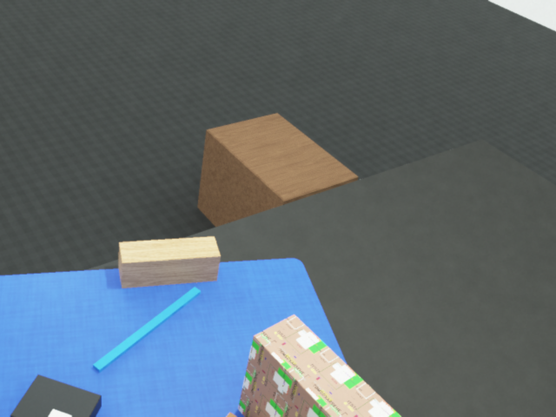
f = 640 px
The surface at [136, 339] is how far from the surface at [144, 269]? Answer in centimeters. approx. 11.9 cm
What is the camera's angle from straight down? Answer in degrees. approx. 53°
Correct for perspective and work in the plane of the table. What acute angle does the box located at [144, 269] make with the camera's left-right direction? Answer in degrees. approx. 17°
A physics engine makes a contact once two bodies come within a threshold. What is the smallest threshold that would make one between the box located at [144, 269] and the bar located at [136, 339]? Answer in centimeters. approx. 1.6 cm
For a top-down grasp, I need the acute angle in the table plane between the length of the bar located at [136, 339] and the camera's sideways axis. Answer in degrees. approx. 55°
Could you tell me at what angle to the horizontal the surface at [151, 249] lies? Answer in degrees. approx. 0°
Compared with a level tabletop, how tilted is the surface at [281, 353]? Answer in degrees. approx. 0°
